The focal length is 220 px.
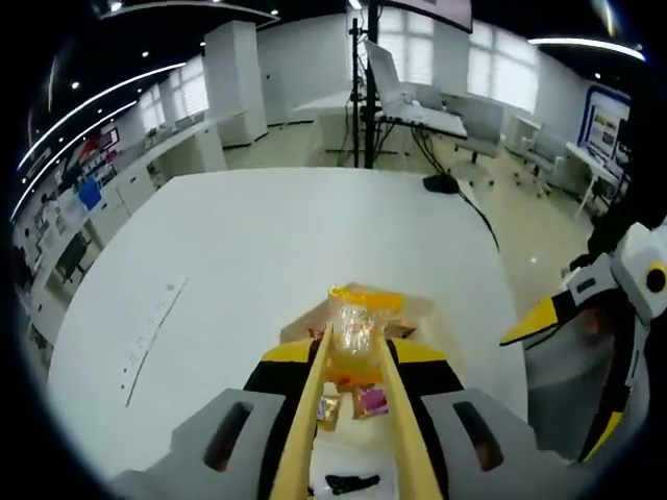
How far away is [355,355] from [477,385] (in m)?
0.210

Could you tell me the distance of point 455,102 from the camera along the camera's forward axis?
296.8cm

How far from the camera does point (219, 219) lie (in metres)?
0.464

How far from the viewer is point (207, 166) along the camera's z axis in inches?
89.95

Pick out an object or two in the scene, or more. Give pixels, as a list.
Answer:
- clear-and-yellow wrapped snack (355,331)

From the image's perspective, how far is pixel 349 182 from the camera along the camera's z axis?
21.58 inches

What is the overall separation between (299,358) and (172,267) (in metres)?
0.446

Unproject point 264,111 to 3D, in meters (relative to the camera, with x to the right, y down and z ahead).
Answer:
(-1.708, -2.688, 3.557)

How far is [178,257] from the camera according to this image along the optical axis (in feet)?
1.227

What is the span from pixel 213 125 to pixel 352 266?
3.068 m

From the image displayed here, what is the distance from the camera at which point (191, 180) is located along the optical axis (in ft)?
2.226

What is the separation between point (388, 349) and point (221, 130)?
462.2cm

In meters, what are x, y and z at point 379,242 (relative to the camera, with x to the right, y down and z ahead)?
(0.053, -0.008, 0.386)

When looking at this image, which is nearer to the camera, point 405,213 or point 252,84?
point 405,213

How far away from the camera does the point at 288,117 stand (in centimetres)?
393.8

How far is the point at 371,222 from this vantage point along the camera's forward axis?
1.404ft

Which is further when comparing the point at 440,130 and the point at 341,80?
the point at 341,80

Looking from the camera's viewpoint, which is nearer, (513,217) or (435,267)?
(435,267)
